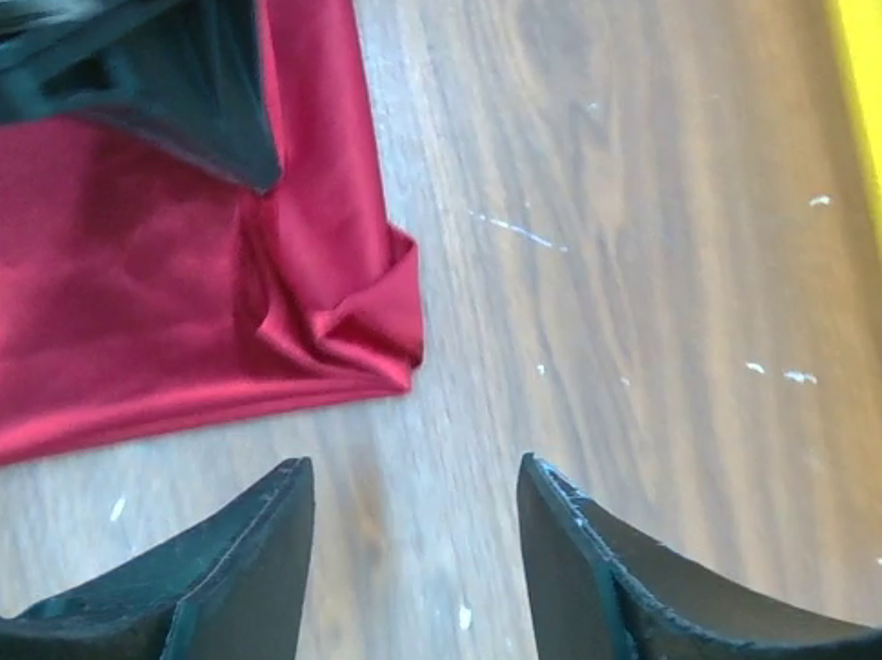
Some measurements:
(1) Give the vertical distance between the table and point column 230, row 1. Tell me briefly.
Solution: Point column 230, row 1 is 6.0 centimeters above the table.
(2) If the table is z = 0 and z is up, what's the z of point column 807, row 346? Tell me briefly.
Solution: Relative to the table, the height of point column 807, row 346 is 0.0 centimeters.
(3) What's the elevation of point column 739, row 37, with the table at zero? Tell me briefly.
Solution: Point column 739, row 37 is 0.0 centimeters above the table.
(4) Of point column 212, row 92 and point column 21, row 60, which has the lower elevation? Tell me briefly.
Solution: Of point column 212, row 92 and point column 21, row 60, point column 212, row 92 is lower.
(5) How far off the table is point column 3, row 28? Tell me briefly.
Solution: Point column 3, row 28 is 12.2 centimeters above the table.
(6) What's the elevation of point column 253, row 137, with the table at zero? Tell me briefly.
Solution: Relative to the table, the height of point column 253, row 137 is 3.1 centimeters.
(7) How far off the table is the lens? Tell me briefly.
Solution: The lens's height over the table is 28.6 centimeters.
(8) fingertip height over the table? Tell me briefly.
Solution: The fingertips are 13.7 centimeters off the table.
